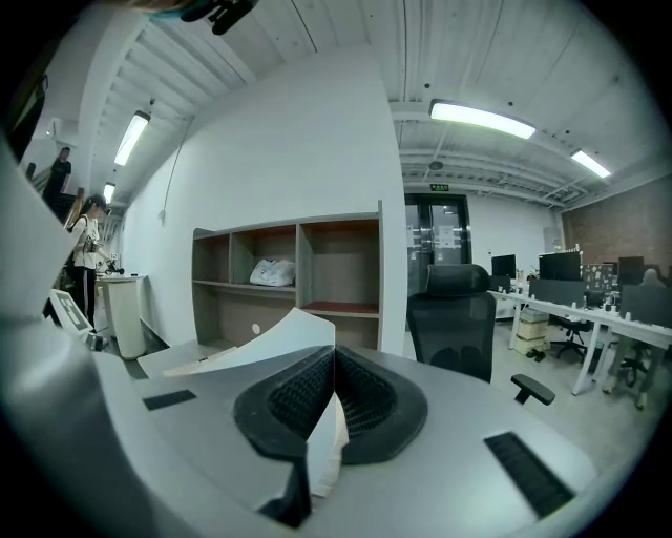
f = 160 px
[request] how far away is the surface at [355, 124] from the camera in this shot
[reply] Around 56.4 cm
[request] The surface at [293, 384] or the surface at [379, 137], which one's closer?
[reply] The surface at [293, 384]
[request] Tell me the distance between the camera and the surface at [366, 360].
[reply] Around 8.2 cm
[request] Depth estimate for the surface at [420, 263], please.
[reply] Around 294.6 cm
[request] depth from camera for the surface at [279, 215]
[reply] Around 65.5 cm
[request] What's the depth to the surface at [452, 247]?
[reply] Around 273.8 cm
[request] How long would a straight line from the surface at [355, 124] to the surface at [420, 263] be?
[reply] Around 293.2 cm
